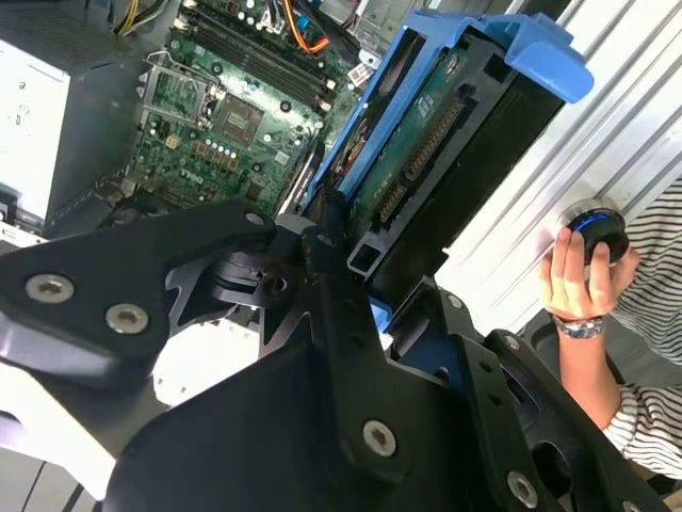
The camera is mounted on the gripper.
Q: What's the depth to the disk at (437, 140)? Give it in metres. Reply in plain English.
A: In camera coordinates, the disk at (437, 140) has a depth of 0.114 metres.
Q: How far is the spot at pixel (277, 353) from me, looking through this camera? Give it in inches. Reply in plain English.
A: The spot at pixel (277, 353) appears at a camera distance of 3.1 inches.
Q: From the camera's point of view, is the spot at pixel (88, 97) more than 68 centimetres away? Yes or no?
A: no
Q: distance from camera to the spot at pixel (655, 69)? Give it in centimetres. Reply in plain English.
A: The spot at pixel (655, 69) is at a depth of 41.0 centimetres.
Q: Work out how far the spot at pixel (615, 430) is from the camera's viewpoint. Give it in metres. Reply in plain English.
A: From where the picture was taken, the spot at pixel (615, 430) is about 0.656 metres away.
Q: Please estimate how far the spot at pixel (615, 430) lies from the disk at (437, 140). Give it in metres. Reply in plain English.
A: The disk at (437, 140) lies at a distance from the spot at pixel (615, 430) of about 0.745 metres.
